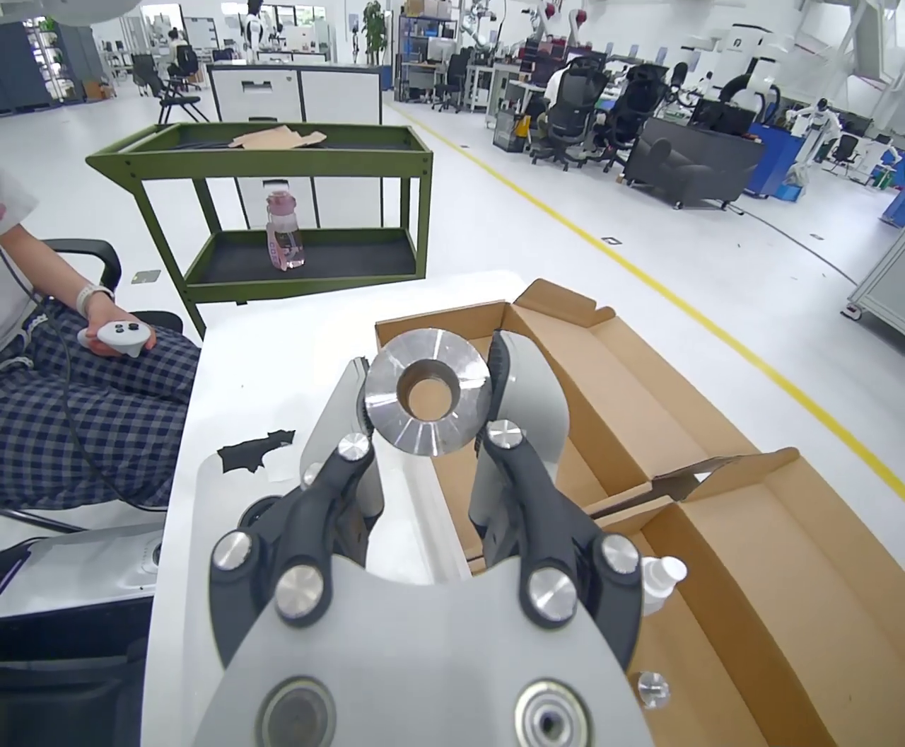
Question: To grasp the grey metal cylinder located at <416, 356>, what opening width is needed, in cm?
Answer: 4.0 centimeters

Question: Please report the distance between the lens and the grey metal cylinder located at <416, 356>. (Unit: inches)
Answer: 4.4 inches

